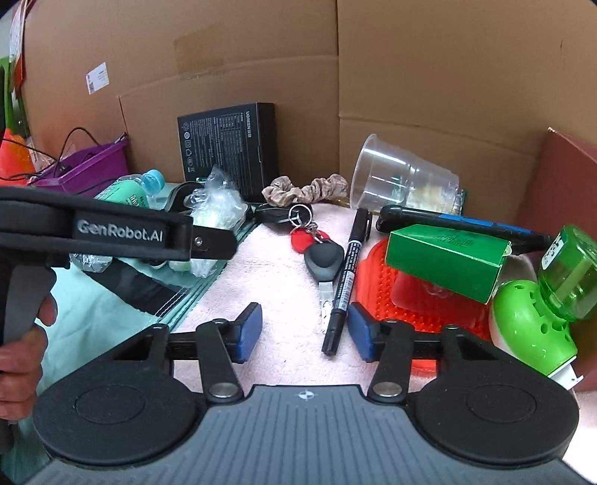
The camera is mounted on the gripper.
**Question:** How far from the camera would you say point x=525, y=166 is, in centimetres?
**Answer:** 19.8 centimetres

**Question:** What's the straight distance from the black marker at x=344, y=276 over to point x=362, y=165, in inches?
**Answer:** 3.7 inches

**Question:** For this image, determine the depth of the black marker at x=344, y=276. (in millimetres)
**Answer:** 182 millimetres

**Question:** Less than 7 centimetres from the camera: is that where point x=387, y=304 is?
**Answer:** no

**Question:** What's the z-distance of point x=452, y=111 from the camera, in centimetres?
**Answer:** 20.9 centimetres

